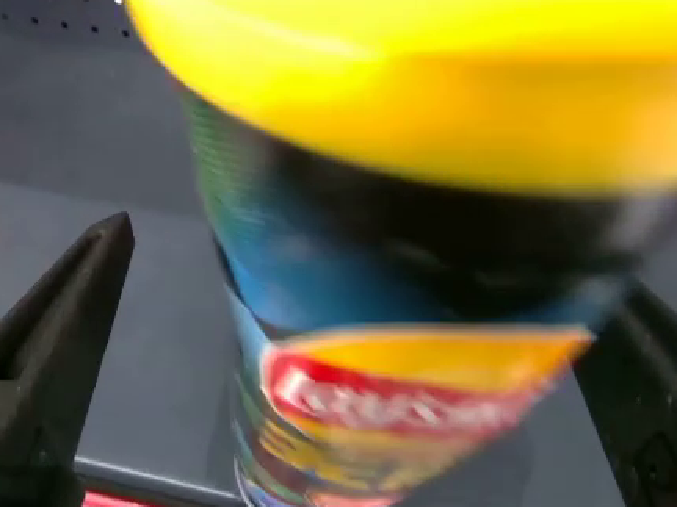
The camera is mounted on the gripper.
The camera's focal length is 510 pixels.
[request] depth from camera for pixel x=146, y=147
Answer in a sentence.
[reply] The depth of pixel x=146, y=147 is 32.8 cm.
[request] Depth reading at pixel x=90, y=30? Answer in a sentence.
[reply] Pixel x=90, y=30 appears at a camera distance of 38.4 cm.
[request] How much is the distance from pixel x=499, y=489 to pixel x=90, y=30? Answer in a sentence.
[reply] Measured in 3D, the distance from pixel x=499, y=489 to pixel x=90, y=30 is 40.7 cm.
[request] Distance, pixel x=96, y=7 to pixel x=3, y=94? Answer in a sentence.
[reply] The real-world distance between pixel x=96, y=7 and pixel x=3, y=94 is approximately 9.5 cm.
[request] Between pixel x=124, y=25 and pixel x=160, y=154, which is nearer the lens? Answer in a sentence.
[reply] Of pixel x=124, y=25 and pixel x=160, y=154, the one nearer the lens is pixel x=160, y=154.
[request] depth from camera for pixel x=3, y=94
Answer in a sentence.
[reply] Measured from the camera, pixel x=3, y=94 is 34.5 cm away.
[request] Say the depth of pixel x=96, y=7. Answer in a sentence.
[reply] Pixel x=96, y=7 appears at a camera distance of 37.1 cm.
[request] Camera-to-pixel x=499, y=489 range? Answer in a sentence.
[reply] The distance between the lens and pixel x=499, y=489 is 22.0 cm.
